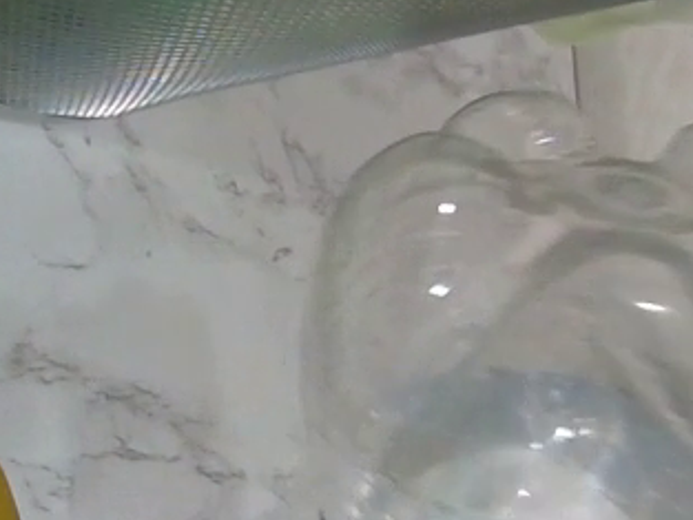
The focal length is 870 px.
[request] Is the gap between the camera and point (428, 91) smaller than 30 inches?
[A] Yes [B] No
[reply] [A] Yes
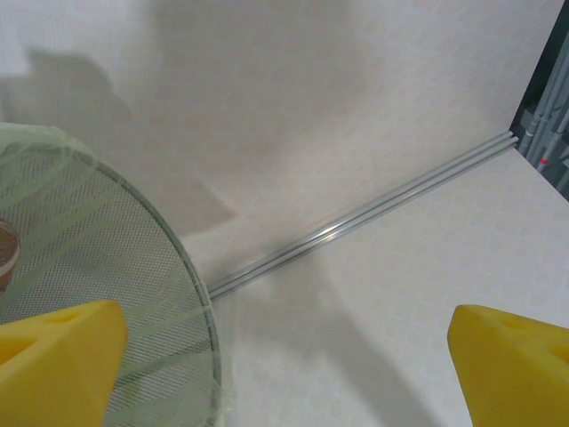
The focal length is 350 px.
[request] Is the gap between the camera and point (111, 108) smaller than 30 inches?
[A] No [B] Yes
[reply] [B] Yes
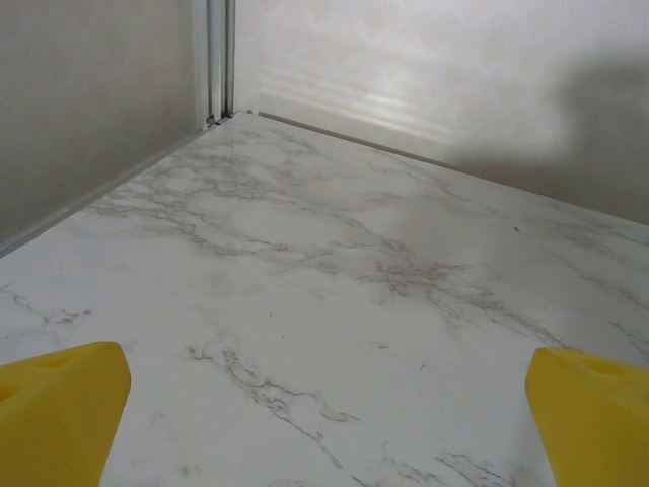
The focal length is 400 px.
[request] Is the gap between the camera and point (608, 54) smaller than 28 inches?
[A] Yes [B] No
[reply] [A] Yes
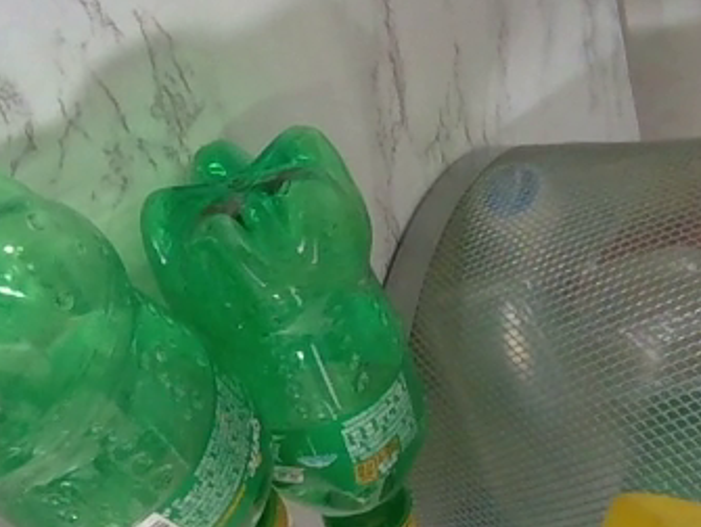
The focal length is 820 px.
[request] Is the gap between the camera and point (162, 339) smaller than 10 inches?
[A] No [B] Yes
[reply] [B] Yes
